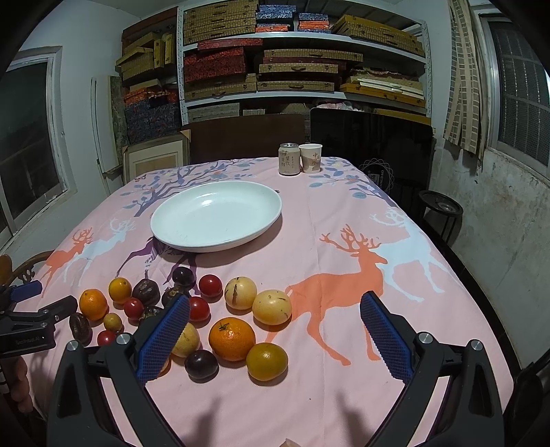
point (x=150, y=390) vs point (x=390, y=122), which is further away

Point (x=390, y=122).

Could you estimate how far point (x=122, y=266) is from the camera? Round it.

12 inches.

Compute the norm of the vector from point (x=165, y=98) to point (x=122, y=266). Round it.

69 inches.

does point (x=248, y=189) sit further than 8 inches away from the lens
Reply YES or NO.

YES.

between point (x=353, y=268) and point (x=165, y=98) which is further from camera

Point (x=165, y=98).

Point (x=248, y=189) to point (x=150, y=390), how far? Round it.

17 inches.

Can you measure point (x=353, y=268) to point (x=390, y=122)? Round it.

56 inches.

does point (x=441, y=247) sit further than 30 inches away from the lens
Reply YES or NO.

YES.

